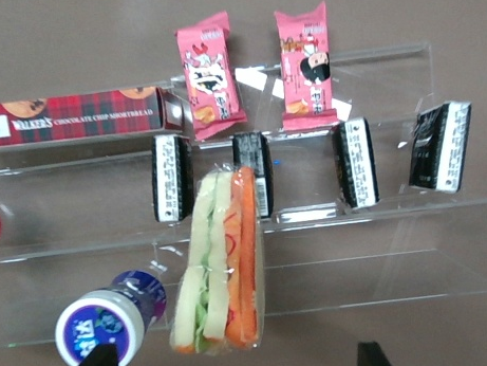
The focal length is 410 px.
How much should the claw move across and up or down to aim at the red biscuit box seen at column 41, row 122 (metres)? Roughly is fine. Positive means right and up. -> [-0.20, 0.10]
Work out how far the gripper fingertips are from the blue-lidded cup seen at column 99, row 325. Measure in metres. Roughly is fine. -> 0.15
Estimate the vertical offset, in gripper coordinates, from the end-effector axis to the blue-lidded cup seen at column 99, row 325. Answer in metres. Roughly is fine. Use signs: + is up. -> -0.04
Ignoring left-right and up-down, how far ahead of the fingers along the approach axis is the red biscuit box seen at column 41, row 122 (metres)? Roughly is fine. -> 0.24
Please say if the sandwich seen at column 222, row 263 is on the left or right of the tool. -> left
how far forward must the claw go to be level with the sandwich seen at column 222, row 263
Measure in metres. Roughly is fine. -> 0.12
